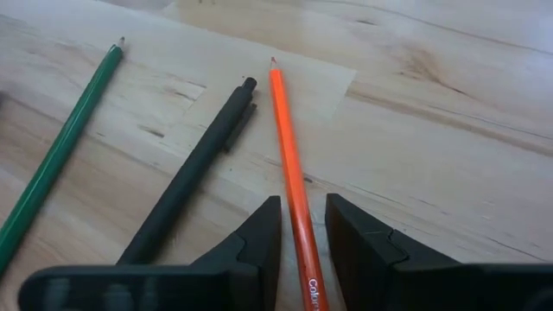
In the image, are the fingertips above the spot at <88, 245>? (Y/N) Y
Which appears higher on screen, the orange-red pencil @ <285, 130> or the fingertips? The orange-red pencil @ <285, 130>
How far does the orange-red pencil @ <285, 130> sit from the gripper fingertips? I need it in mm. 38 mm
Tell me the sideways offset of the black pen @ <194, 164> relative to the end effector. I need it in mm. Left: 46 mm
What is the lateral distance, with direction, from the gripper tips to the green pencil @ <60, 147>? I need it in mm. Left: 115 mm
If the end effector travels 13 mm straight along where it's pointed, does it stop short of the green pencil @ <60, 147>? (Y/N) Y
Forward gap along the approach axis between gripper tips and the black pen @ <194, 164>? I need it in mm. 16 mm
